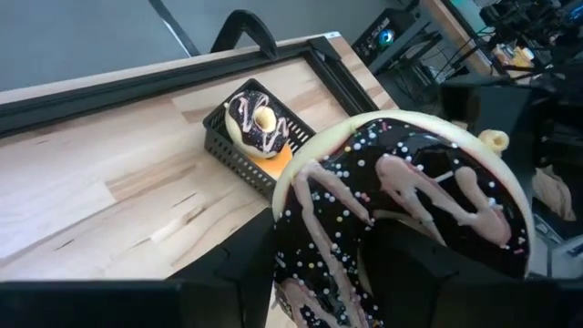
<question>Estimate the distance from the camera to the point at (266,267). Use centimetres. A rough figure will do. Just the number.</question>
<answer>8</answer>
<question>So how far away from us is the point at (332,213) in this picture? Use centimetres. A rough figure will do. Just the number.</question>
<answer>8</answer>
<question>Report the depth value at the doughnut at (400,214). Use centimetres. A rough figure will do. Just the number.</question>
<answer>8</answer>
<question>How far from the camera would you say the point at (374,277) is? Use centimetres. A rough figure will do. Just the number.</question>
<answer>9</answer>
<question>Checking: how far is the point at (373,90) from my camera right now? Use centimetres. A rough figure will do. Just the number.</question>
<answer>67</answer>
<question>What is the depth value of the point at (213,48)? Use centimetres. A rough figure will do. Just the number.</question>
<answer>52</answer>
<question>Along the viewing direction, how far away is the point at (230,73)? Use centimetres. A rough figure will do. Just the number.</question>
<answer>44</answer>
